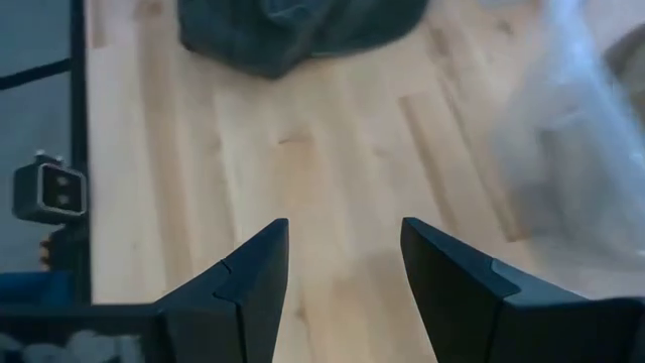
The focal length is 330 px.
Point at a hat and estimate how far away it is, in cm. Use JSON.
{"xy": [301, 29], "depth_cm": 30.0}
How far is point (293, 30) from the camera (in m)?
0.30
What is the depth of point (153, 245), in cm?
30.1
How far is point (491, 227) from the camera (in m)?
0.27
